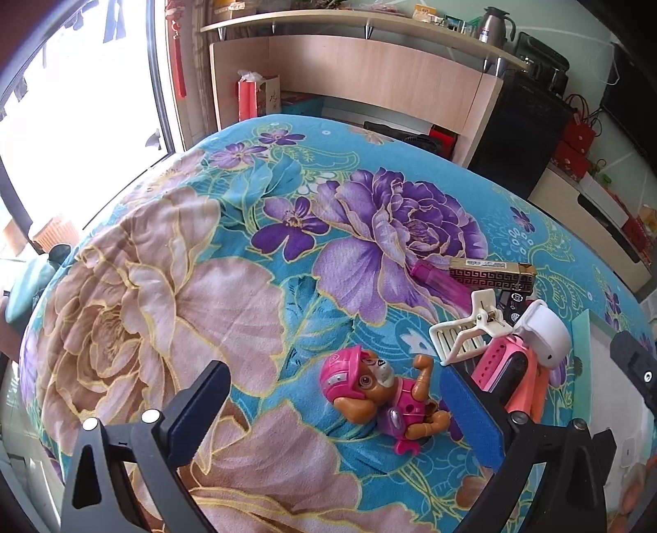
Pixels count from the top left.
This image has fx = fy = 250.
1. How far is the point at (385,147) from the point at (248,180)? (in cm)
20.9 centimeters
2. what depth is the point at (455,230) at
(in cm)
24.5 centimeters
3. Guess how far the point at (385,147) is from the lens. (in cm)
32.7 centimeters
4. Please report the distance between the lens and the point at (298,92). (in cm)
117.8 centimeters
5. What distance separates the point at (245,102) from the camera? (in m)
0.942 meters
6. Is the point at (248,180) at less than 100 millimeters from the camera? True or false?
false
